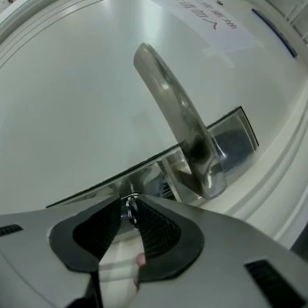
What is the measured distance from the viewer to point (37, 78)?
110 mm

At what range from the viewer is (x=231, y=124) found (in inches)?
5.82

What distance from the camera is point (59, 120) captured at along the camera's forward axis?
12.1 cm

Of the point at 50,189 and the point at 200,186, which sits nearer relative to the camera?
the point at 200,186

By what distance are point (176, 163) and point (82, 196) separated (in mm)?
123

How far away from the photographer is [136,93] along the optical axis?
13.6 cm

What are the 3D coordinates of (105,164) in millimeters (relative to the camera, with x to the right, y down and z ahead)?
(-58, 14, 131)

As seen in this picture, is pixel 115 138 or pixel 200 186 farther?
pixel 115 138

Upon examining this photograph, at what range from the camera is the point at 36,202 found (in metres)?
0.11

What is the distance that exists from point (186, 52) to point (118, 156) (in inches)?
7.72

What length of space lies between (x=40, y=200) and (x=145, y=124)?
0.633 feet

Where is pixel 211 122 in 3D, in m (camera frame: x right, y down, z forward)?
(0.078, -0.040, 0.148)

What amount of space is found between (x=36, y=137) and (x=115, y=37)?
0.22 m

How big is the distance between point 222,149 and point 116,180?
137mm

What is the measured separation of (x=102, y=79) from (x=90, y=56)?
0.195 feet

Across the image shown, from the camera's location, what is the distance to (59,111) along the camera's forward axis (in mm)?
121

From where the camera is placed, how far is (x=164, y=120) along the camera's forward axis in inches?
5.52

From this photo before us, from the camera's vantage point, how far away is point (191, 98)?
0.14 meters

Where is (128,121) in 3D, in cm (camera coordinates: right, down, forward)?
(-3.2, -4.1, 13.4)

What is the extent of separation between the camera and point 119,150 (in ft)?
0.44
